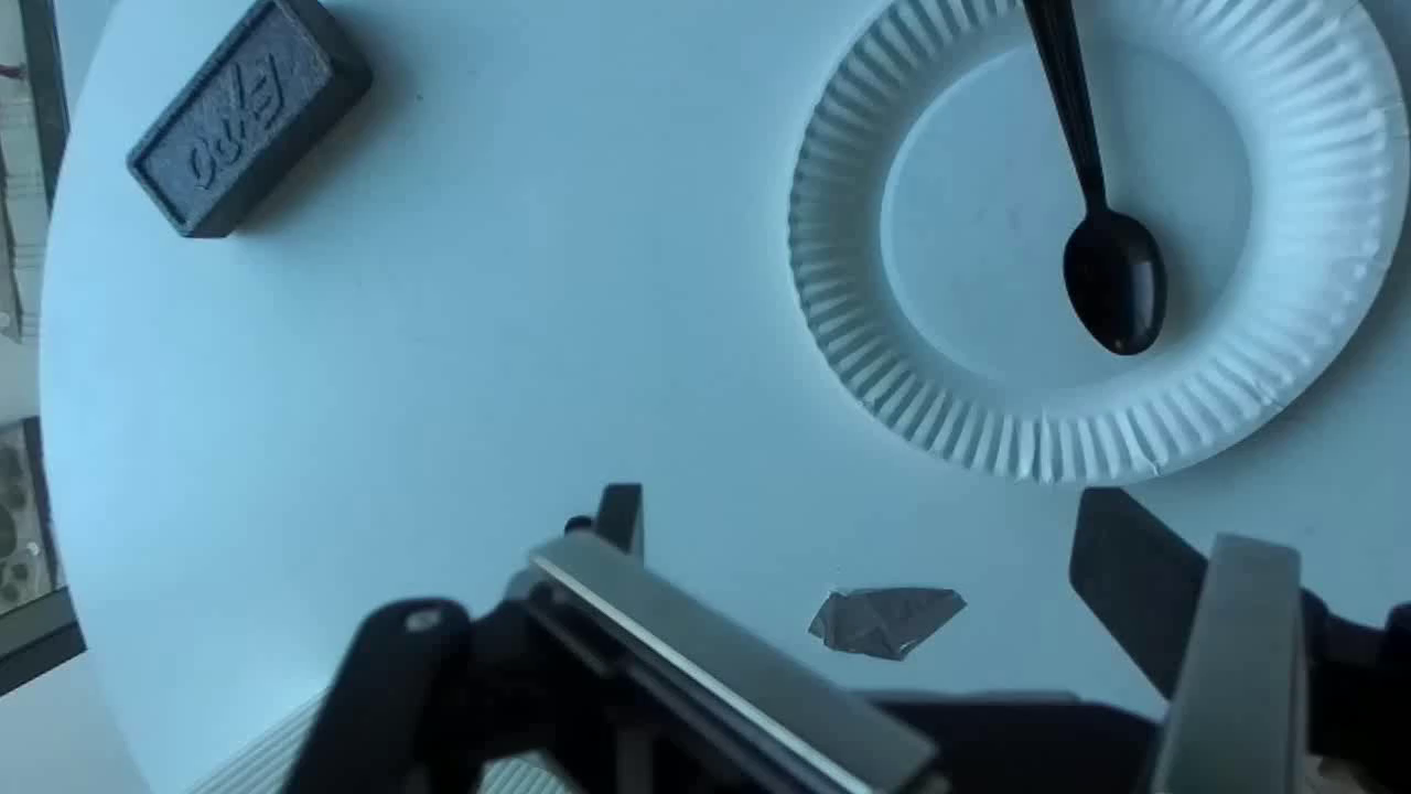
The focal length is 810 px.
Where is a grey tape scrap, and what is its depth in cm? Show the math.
Location: (887, 620)
Edge pixels: (809, 624), (945, 624)
Span in the image = 945 - 809 = 136 px
Physical span ≈ 6.5 cm
Distance = focal length * physical span / span in the image = 810 * 6.5 / 136 = 38.7 cm
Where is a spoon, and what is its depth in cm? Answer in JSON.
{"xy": [1117, 282], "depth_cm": 32.0}
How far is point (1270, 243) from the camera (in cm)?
31.2
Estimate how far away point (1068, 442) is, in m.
0.342
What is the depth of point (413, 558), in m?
0.457
